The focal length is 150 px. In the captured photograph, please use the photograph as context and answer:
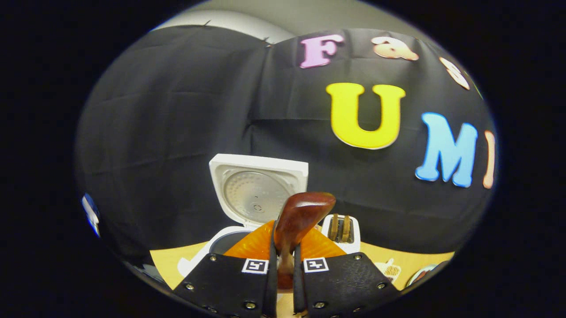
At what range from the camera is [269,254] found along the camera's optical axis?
7.7 cm

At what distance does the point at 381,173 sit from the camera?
468 millimetres

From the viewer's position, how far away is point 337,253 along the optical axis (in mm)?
74

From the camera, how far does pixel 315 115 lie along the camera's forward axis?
601mm

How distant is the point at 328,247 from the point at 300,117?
2.122 feet

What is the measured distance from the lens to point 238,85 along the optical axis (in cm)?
79.0

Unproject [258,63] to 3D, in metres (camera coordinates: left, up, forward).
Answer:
(0.181, 0.796, 0.762)

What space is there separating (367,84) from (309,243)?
642 mm

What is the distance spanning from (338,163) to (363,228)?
1.221ft

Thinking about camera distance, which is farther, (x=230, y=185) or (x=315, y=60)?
(x=315, y=60)

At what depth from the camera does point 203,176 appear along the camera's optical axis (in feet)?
2.661

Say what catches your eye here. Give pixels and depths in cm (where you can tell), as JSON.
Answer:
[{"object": "toaster", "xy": [341, 229]}, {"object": "wooden spoon", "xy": [297, 221], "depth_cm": 7.4}]

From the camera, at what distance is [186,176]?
73.3cm

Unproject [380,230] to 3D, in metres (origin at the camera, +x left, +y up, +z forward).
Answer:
(-0.440, -0.354, 0.467)

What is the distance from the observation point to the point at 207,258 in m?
0.058

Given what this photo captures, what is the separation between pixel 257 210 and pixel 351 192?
16.21 inches

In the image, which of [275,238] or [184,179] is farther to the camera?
[184,179]

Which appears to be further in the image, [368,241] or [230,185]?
[368,241]
